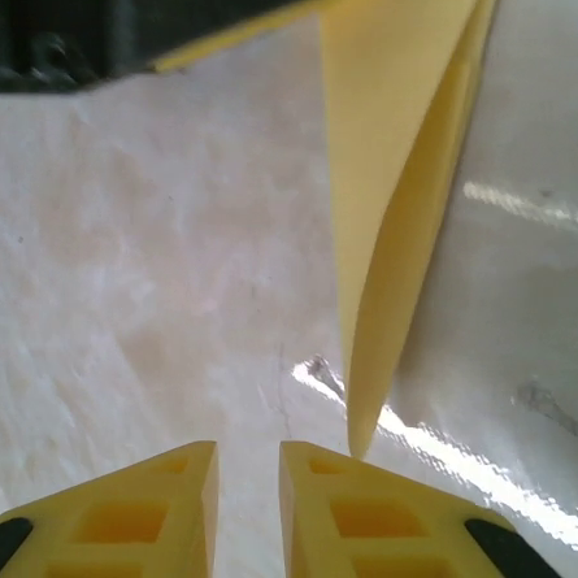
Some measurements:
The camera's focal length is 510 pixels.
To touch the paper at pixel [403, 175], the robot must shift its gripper 3.5 cm to the right, 4.1 cm up and 4.6 cm forward.
